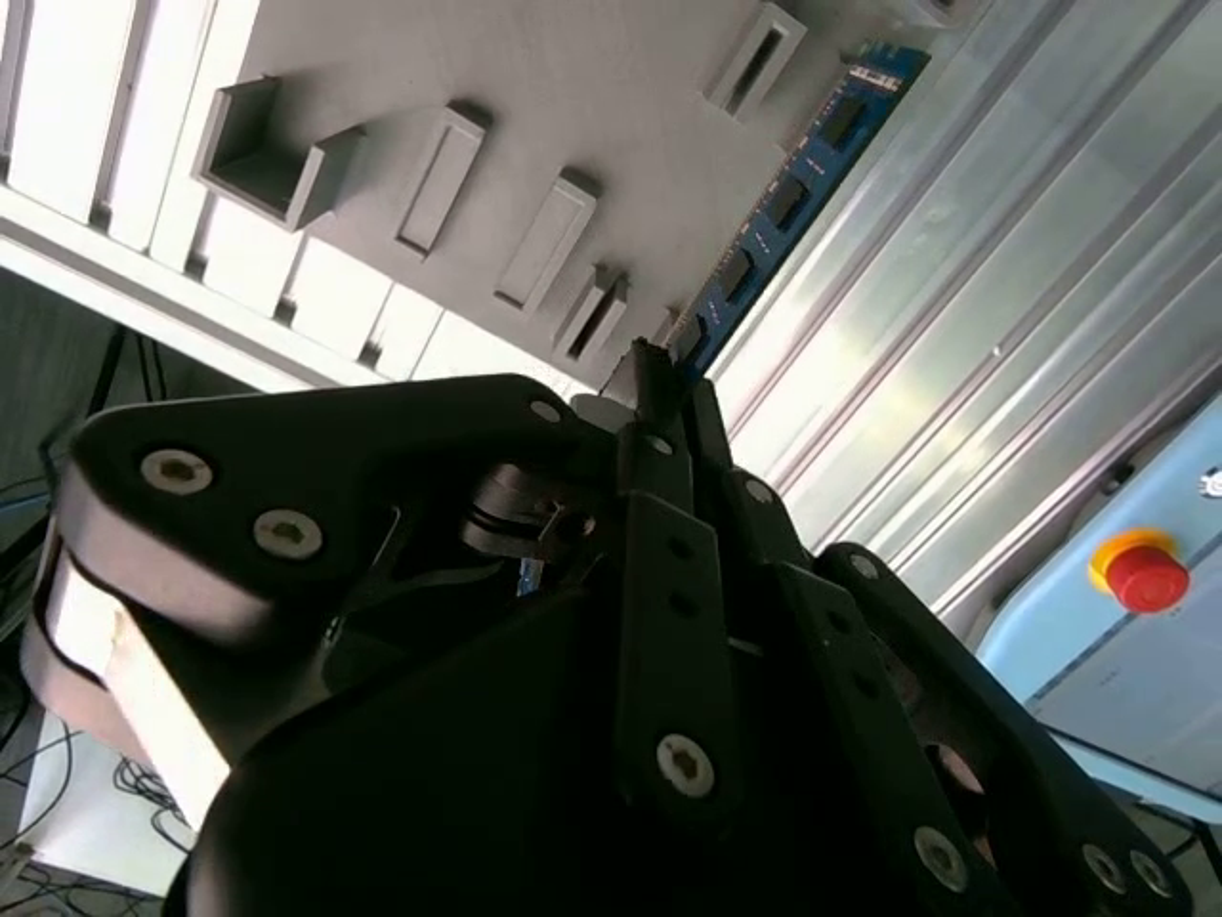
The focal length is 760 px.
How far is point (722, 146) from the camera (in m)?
0.28
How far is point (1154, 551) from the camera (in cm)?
32.5
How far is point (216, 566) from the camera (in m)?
0.07
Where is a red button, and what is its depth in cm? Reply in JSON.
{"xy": [1148, 577], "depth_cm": 32.1}
